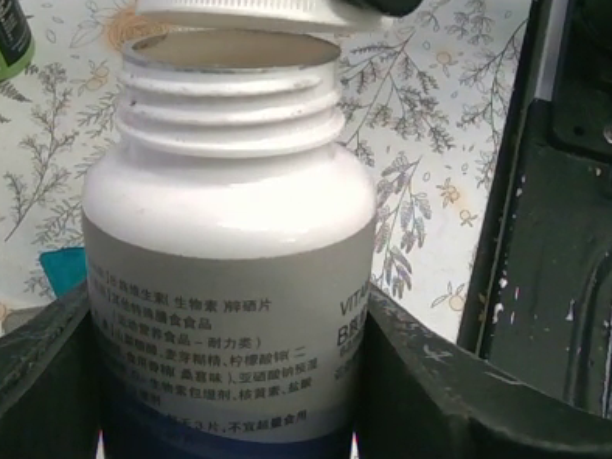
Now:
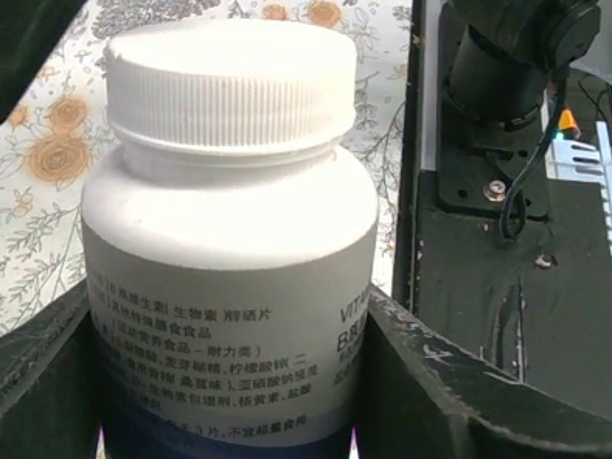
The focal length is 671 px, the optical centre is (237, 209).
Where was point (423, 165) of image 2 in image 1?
[537, 94]
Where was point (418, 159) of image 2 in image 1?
[532, 86]
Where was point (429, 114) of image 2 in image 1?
[552, 38]
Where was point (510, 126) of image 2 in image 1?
out of view
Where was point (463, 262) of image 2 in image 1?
[567, 206]
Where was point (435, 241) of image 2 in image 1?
[538, 180]
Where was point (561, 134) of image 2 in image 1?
out of view
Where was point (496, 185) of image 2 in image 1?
out of view
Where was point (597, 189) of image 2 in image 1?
out of view
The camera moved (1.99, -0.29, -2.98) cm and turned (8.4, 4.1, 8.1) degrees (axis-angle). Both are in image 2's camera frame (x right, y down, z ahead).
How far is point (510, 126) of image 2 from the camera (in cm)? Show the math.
Match in image 1: out of view, so can't triangulate
Estimated depth ~ 45.4 cm
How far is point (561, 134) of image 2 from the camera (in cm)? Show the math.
Match in image 1: out of view, so can't triangulate
Estimated depth ~ 46.9 cm
